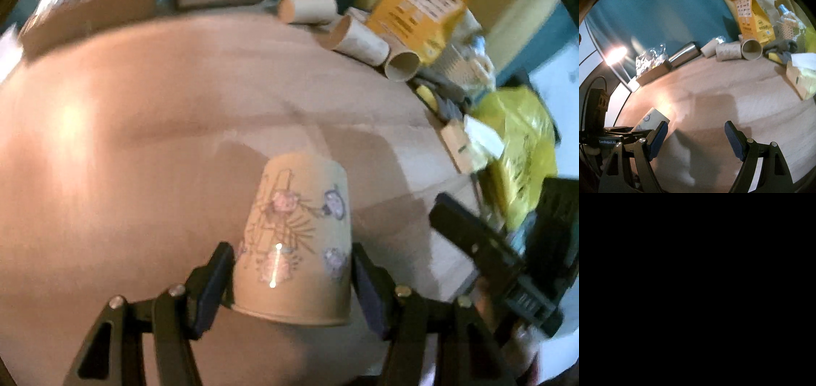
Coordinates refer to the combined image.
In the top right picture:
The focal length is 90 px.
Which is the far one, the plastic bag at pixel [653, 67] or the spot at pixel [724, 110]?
plastic bag at pixel [653, 67]
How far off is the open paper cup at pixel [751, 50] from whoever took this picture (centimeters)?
23.9
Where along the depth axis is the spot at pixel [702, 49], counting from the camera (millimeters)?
357
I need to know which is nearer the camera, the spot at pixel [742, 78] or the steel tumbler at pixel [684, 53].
spot at pixel [742, 78]
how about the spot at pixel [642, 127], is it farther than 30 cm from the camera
No.
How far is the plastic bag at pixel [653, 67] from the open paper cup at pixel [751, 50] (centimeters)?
49.2
